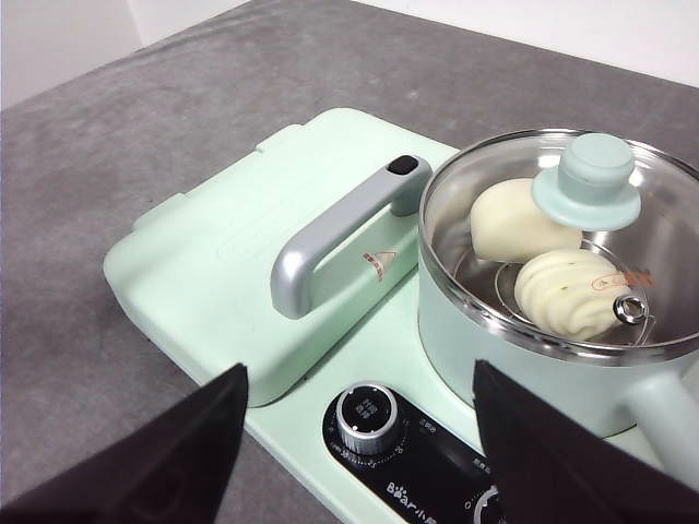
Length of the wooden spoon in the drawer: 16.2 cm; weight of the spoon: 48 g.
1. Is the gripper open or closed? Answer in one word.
Open
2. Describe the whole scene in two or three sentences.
A pale green Bear-branded cooking appliance sits on a grey surface, with a closed lid with a silver handle on the left and a pot under a clear lid on the right. Two pale bun-like foods rest on a wire rack inside the pot. A control panel with knobs is at the front, and two dark, blurry gripper fingers reach in from the bottom edge.
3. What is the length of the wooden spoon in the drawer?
16.2 cm
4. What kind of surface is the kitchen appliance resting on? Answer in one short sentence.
It is resting on a dark grey tabletop.
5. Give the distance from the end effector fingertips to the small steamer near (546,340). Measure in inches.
My estimate: 4.6 inches.
